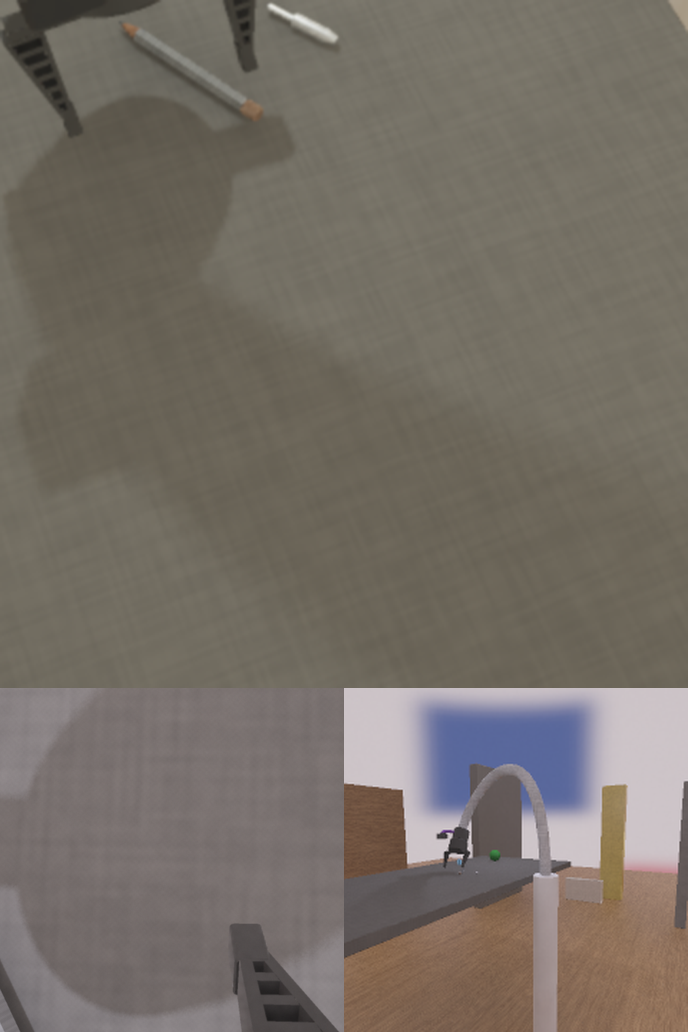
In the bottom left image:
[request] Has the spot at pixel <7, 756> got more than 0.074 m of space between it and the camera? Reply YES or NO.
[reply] YES
